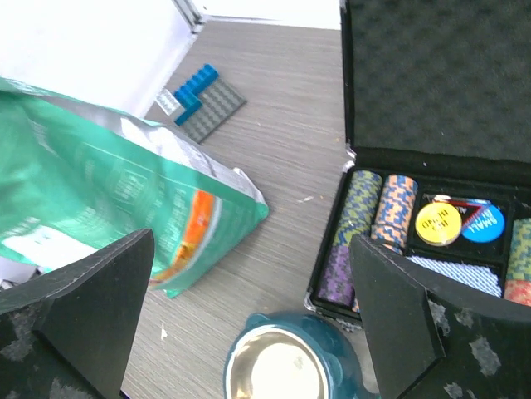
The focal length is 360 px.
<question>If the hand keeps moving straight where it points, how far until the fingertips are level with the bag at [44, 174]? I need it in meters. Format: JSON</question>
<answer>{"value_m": 0.100}</answer>
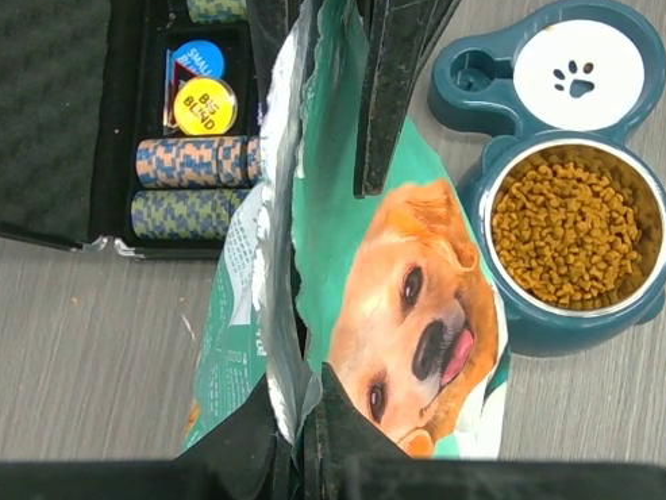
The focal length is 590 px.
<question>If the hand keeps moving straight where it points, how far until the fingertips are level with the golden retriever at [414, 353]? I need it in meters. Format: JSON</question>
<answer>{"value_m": 0.032}</answer>
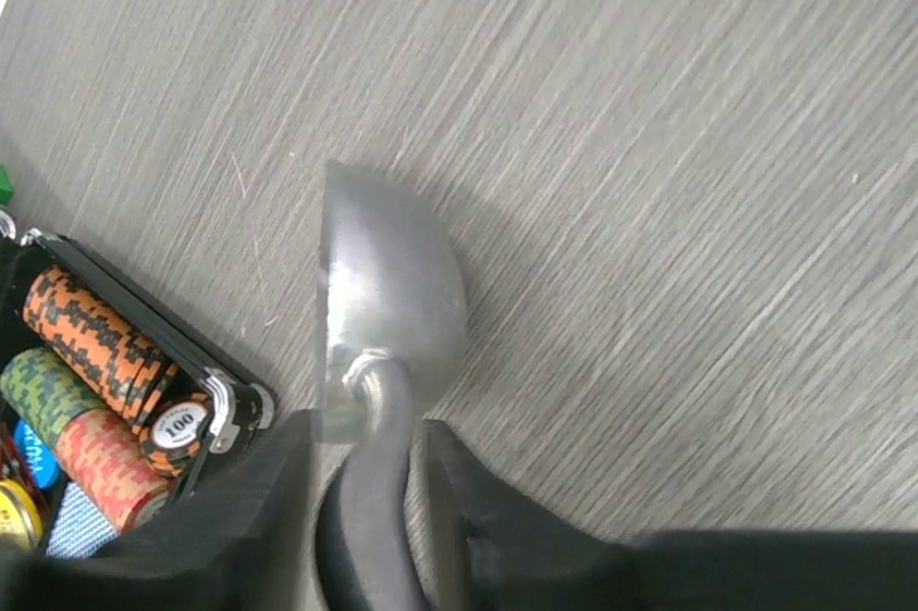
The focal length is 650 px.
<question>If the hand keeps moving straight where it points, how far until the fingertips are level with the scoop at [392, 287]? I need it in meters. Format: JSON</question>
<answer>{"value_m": 0.048}</answer>
